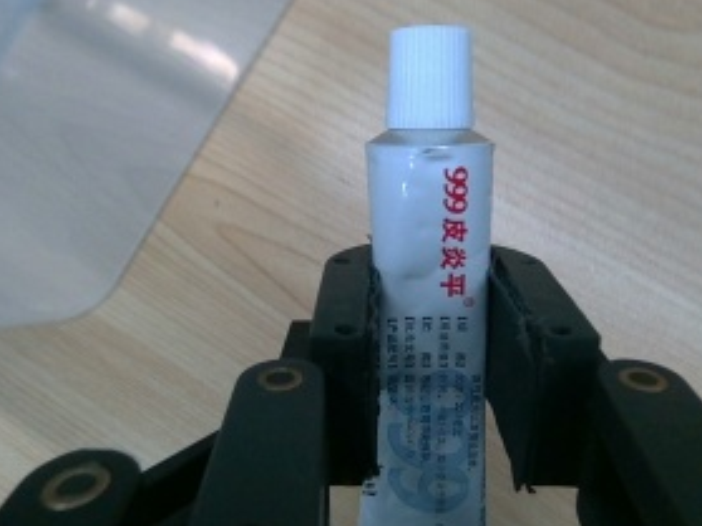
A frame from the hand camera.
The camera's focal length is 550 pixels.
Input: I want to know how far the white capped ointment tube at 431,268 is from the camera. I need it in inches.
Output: 3.5 in
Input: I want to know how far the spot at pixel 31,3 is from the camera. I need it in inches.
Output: 7.9 in
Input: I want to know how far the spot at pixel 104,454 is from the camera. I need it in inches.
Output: 2.5 in
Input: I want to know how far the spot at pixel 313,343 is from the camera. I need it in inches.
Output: 3.0 in
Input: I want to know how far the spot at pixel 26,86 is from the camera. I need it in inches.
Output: 7.8 in
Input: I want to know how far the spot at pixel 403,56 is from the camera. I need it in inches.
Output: 3.5 in
